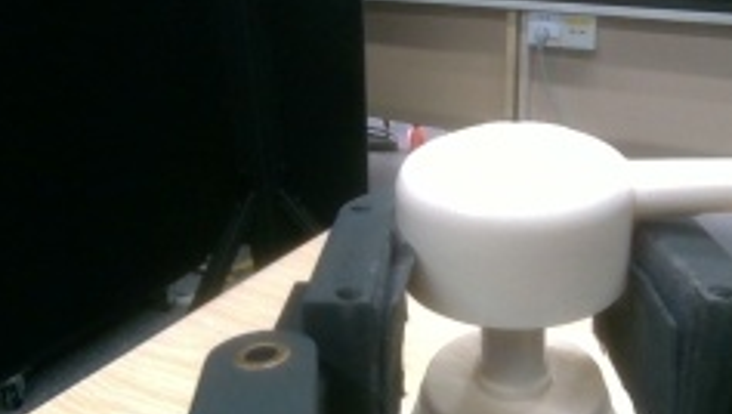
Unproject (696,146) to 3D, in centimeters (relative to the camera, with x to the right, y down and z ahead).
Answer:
(77.0, -14.0, 148.3)

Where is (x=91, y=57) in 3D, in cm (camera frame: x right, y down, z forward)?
(-50.1, -27.7, 129.6)

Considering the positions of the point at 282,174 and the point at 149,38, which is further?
the point at 282,174

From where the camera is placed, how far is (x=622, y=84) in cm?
153.1

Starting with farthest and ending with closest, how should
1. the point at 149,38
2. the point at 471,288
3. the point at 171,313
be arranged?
the point at 171,313
the point at 149,38
the point at 471,288

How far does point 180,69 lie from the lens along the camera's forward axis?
57.02 inches

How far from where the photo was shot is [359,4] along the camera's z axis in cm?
134.4

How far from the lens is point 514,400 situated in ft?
0.27

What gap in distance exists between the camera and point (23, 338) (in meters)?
1.32

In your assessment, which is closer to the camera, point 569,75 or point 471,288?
point 471,288

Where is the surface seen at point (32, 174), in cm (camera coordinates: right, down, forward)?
(-58.5, -5.8, 126.0)

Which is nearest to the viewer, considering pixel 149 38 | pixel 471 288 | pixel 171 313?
pixel 471 288

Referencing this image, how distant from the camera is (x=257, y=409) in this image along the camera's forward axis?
0.06 m

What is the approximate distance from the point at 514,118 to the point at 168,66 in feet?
2.81

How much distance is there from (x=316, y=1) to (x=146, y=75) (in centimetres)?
37.0

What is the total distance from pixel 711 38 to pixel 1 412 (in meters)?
1.61

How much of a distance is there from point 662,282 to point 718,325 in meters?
0.01

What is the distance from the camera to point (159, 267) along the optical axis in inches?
60.08

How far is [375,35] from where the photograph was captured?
1915 mm

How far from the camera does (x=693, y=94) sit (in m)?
1.44

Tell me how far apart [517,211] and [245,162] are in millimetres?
1514

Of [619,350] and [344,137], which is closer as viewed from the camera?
[619,350]

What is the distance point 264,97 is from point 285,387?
1.46 meters
